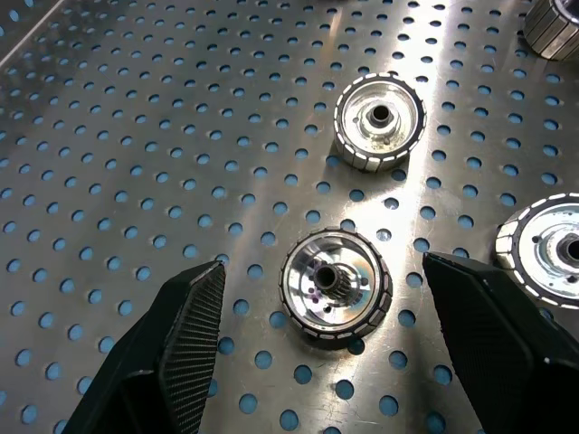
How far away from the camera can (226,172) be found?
0.17 m

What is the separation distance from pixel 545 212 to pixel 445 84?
3.32 inches

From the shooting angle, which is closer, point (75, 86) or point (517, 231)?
point (517, 231)

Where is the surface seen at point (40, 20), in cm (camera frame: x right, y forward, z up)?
(-17.3, 24.1, 13.9)

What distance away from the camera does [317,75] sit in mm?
190

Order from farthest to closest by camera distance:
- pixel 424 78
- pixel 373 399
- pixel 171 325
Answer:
pixel 424 78, pixel 373 399, pixel 171 325

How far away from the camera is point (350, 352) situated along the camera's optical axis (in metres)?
0.13

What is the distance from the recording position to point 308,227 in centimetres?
15.2

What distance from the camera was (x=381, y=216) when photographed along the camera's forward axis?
151 millimetres

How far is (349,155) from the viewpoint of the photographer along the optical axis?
15.4 cm

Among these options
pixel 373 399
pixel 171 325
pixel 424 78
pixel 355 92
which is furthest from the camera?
pixel 424 78

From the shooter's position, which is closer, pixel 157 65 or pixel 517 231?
pixel 517 231

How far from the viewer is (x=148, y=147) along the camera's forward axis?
18.4 centimetres

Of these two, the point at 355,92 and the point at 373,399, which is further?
the point at 355,92

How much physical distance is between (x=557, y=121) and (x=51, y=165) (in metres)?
0.26

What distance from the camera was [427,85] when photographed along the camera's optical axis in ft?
0.59

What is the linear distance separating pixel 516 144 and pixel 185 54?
0.18 meters

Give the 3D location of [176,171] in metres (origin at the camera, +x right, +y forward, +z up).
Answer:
(-0.055, 0.172, 0.024)

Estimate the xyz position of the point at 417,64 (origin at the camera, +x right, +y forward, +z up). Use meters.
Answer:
(0.067, 0.187, 0.083)

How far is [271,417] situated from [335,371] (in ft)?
0.09

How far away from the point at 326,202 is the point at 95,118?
0.462ft

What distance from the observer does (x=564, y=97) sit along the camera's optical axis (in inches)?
6.74

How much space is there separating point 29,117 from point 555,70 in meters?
0.29
